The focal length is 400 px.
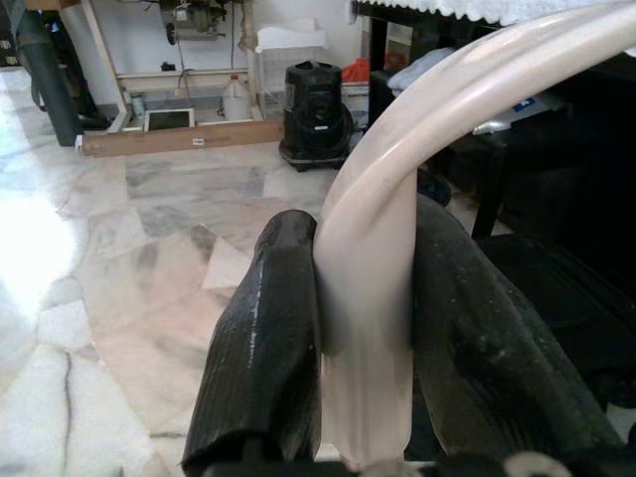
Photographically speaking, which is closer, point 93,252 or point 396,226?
point 396,226

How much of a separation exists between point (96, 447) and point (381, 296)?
878mm

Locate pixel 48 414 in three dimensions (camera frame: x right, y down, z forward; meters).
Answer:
(-0.531, 0.360, 0.791)

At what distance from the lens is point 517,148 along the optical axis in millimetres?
818

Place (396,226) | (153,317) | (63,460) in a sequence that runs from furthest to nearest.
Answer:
(153,317) > (63,460) > (396,226)

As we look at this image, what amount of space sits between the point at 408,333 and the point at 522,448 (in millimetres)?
34

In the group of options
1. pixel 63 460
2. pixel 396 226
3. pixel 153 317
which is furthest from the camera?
pixel 153 317

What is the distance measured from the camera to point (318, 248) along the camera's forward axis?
0.071 metres

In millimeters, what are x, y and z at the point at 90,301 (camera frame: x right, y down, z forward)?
(-588, 180, 1039)

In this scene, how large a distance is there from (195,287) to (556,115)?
963mm

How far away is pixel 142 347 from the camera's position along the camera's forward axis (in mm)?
920

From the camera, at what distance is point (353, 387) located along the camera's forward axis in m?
0.085

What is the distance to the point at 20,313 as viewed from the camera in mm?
1008

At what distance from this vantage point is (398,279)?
2.77 inches

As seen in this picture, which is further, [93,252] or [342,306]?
[93,252]

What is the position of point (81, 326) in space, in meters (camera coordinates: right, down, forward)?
(-0.570, 0.228, 0.970)

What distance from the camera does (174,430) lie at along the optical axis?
30.12 inches

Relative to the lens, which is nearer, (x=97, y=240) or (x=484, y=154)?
(x=484, y=154)

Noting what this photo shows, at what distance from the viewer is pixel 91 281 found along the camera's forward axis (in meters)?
1.104

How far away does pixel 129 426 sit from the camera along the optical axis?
2.527ft

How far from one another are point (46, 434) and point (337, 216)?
3.110 feet

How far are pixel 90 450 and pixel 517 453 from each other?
34.51 inches

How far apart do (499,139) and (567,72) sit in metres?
0.838
